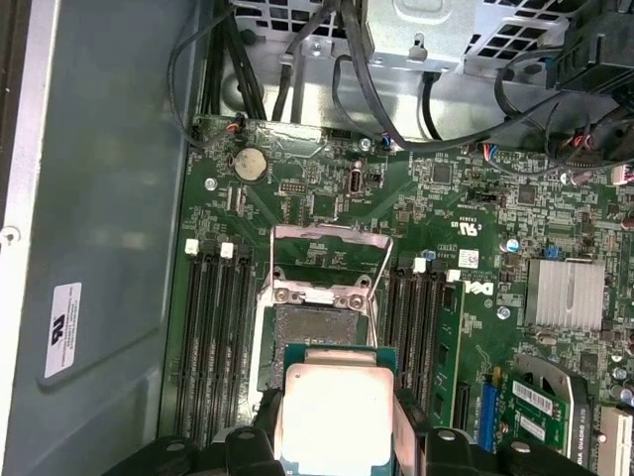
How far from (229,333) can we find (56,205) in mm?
141

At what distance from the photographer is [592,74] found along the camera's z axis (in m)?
0.194

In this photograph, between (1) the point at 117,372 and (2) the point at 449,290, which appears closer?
(1) the point at 117,372

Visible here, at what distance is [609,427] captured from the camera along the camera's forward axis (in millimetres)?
247

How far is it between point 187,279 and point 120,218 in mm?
81

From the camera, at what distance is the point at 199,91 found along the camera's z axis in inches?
10.29

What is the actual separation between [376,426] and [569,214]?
0.659 feet

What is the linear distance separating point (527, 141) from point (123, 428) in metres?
0.305

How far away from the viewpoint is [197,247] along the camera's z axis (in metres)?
0.229

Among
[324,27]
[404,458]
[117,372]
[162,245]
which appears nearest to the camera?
[404,458]

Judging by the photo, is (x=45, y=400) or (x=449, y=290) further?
(x=449, y=290)

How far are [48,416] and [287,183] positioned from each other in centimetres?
16.8

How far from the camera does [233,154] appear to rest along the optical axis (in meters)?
0.244

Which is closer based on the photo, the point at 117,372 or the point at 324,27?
the point at 117,372

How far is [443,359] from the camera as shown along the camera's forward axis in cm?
23.3

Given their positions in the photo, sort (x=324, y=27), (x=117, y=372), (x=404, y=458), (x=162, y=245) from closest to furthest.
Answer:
(x=404, y=458) → (x=117, y=372) → (x=162, y=245) → (x=324, y=27)

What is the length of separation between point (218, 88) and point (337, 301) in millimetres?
161

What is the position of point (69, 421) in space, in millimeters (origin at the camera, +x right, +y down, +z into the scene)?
(-90, 66, 142)

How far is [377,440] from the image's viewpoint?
0.495ft

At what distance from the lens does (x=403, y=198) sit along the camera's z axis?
253mm

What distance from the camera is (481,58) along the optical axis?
26.5 centimetres

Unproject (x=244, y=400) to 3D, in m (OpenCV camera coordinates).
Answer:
(-0.044, 0.097, 0.242)

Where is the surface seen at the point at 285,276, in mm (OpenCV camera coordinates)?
(-18, 21, 247)
